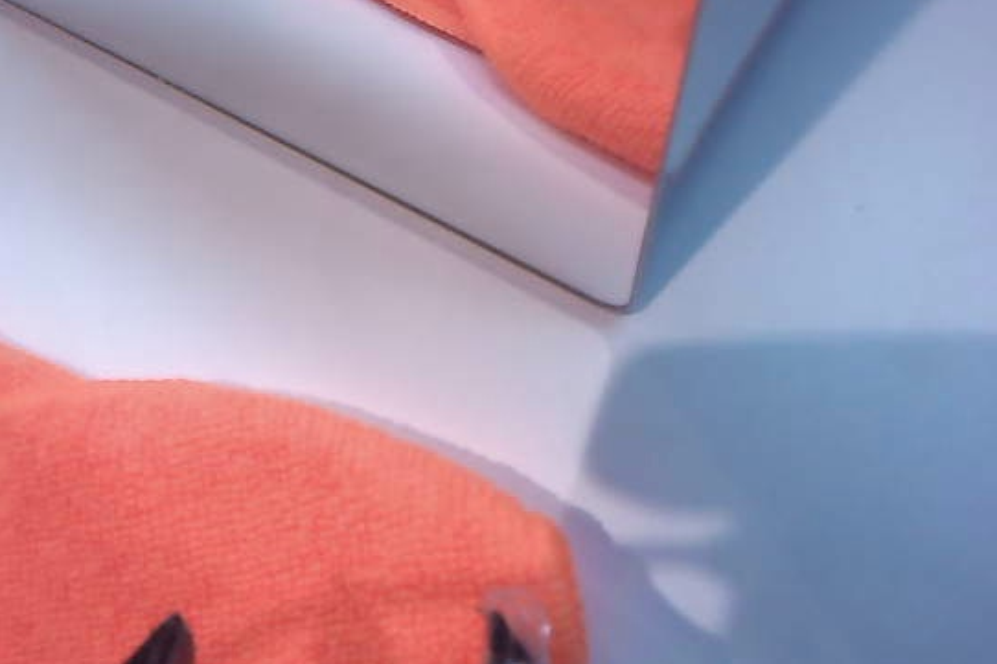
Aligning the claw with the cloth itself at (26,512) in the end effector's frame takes 6.3 cm left and 3.0 cm down.
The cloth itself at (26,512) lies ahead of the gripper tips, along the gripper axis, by 4.6 cm.
